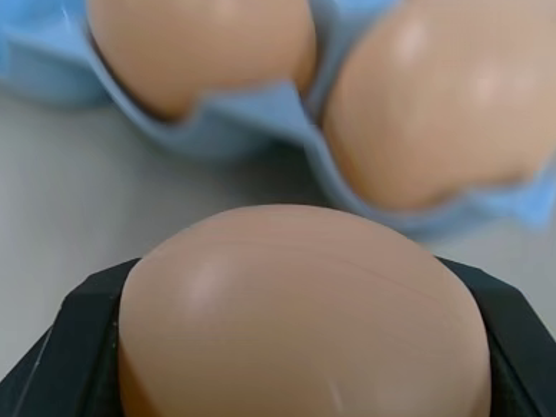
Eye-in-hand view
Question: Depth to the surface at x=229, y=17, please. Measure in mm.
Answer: 107 mm

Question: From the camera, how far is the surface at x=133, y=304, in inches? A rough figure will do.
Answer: 3 in

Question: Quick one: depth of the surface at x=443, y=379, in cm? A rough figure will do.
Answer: 6 cm

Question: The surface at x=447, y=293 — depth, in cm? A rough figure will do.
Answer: 7 cm

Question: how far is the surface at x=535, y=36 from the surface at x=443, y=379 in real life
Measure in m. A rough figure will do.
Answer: 0.07 m

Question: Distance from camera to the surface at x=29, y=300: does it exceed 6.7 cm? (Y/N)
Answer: Y

